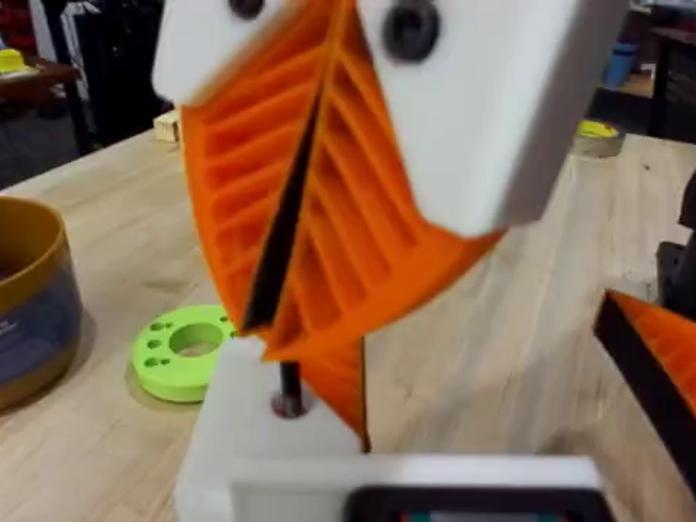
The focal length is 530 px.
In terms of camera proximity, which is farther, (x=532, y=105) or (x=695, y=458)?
(x=695, y=458)

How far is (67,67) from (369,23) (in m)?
1.62

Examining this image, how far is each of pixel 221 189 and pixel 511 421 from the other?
0.935ft

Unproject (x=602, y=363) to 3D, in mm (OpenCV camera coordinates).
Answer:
(199, 80, 407)

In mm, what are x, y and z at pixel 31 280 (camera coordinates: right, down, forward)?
(-188, 12, 317)

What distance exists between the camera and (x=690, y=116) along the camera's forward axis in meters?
1.49

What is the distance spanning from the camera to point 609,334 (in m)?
0.17

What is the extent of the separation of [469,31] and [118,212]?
0.56m

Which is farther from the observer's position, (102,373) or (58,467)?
(102,373)

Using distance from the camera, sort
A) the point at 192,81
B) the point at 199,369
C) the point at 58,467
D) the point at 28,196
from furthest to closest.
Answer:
the point at 28,196 > the point at 199,369 > the point at 58,467 > the point at 192,81

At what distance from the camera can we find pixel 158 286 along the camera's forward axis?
470mm

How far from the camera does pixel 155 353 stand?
369mm

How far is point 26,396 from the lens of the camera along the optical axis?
35.2 cm

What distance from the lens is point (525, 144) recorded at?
9.2 centimetres

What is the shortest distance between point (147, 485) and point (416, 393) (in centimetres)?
18.1

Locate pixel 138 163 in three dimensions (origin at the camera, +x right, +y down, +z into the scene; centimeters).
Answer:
(-27.1, -12.7, 69.1)

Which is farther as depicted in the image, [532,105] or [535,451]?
[535,451]

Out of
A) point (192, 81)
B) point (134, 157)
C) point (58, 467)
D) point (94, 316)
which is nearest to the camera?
point (192, 81)

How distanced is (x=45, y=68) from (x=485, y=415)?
152.6 centimetres

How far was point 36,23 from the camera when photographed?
3.07m

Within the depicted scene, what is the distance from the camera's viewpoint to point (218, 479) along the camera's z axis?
101mm

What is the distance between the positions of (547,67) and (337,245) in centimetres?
6.1

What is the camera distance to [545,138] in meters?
0.10
